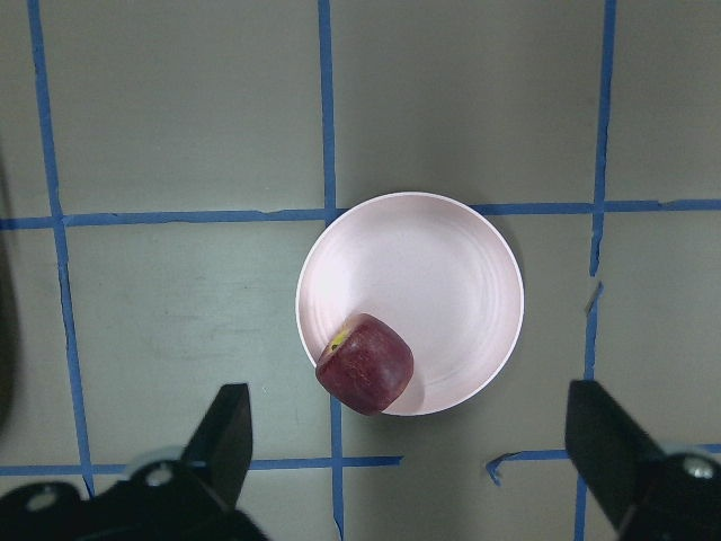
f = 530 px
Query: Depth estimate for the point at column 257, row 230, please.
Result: 18.4 in or so.
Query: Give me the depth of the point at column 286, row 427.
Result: It's 19.6 in away.
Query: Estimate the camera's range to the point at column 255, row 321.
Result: 18.9 in, roughly.
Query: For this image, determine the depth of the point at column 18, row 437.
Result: 19.4 in from the camera.
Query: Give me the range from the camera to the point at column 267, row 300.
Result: Around 18.8 in.
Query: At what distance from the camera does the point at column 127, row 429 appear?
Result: Somewhere near 19.4 in.
